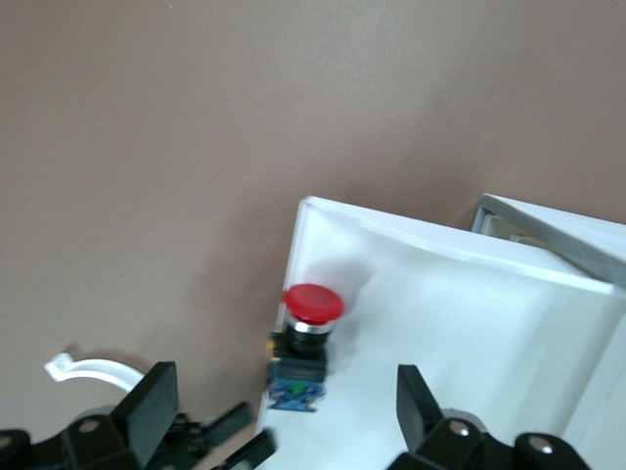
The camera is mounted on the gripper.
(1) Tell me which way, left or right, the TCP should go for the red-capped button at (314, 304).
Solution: Right
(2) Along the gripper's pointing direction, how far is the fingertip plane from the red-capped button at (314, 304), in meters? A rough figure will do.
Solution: 0.07 m
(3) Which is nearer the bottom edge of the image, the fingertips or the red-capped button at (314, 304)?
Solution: The fingertips
